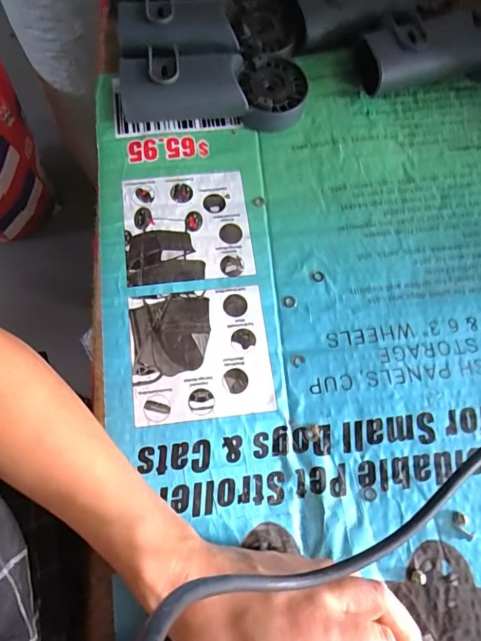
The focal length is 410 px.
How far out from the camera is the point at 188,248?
336 mm

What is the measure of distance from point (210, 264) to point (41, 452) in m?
0.182

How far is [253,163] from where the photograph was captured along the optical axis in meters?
0.363

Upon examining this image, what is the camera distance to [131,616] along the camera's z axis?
27.0 centimetres

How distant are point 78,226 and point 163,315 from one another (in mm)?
942

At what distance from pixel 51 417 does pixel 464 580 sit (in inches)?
11.23

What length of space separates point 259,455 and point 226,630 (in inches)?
4.30

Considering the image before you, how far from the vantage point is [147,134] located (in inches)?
14.23

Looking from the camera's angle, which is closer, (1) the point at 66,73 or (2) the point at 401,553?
(2) the point at 401,553

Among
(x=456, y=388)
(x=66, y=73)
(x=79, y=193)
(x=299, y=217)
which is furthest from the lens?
(x=79, y=193)

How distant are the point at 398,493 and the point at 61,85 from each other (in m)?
0.957

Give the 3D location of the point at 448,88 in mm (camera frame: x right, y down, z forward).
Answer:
(194, -218, 388)

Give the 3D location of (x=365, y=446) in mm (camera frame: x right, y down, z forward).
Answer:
(89, 90, 305)

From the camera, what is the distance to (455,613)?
280 mm

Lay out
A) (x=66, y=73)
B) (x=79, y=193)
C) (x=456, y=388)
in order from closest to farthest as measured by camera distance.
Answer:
(x=456, y=388) < (x=66, y=73) < (x=79, y=193)

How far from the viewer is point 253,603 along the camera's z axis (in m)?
0.217

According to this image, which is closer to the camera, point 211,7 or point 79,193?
point 211,7

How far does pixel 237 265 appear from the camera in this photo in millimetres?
335

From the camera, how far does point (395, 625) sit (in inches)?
9.12

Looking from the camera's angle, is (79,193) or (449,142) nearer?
(449,142)

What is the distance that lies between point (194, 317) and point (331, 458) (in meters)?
0.144

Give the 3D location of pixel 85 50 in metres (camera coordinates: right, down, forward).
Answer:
(-0.303, -0.527, 0.765)

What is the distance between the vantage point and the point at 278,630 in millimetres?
210
